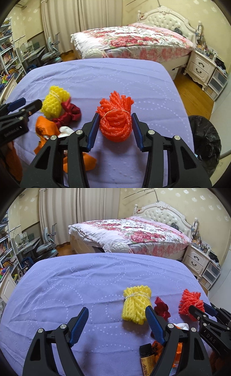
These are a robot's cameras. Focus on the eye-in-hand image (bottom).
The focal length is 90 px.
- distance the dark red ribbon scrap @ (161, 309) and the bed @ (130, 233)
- 0.570 metres
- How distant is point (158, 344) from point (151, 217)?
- 2.610 metres
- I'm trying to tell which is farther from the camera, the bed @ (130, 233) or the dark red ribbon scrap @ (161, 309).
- the bed
